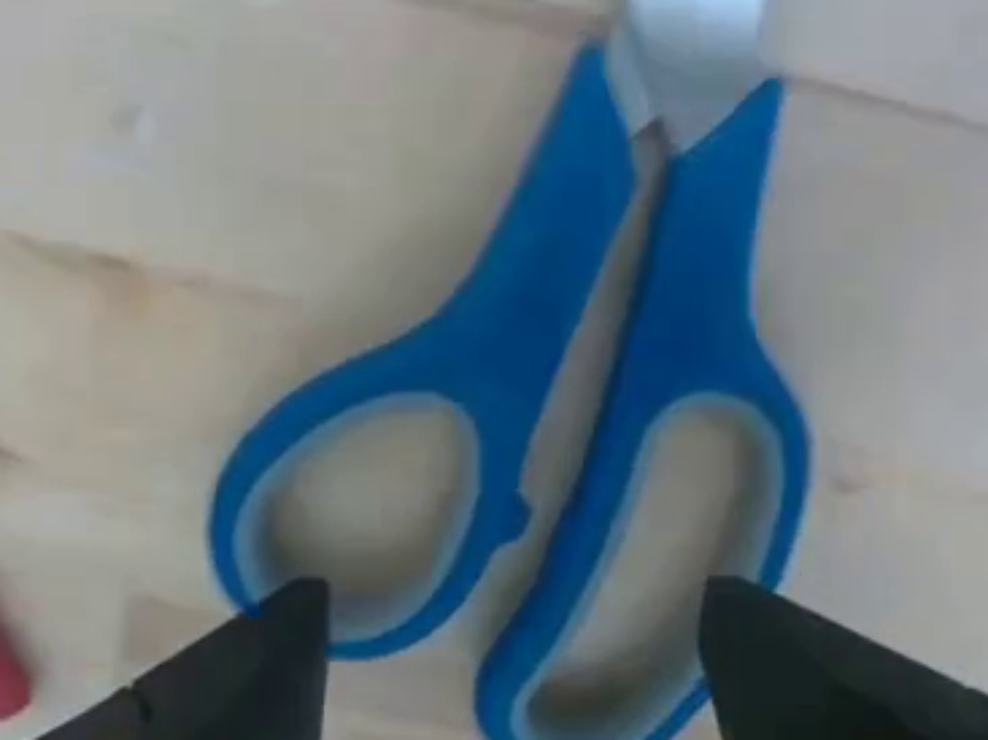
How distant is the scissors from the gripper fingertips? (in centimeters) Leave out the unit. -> 6.9
